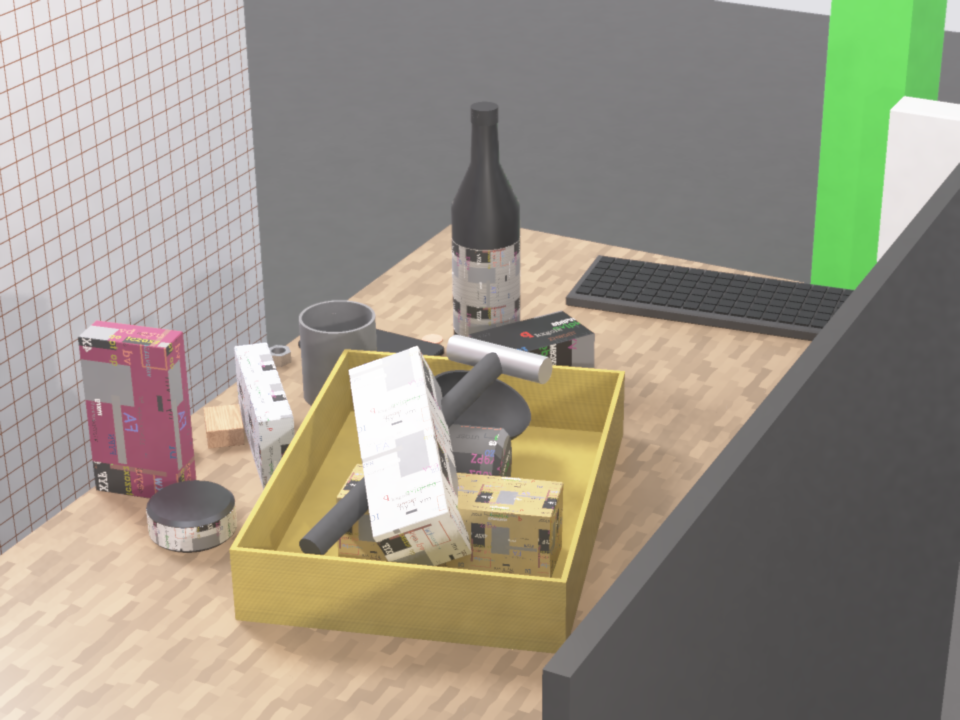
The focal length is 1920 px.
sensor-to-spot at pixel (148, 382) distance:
185 cm
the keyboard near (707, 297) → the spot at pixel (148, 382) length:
74 cm
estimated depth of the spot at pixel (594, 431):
202 cm
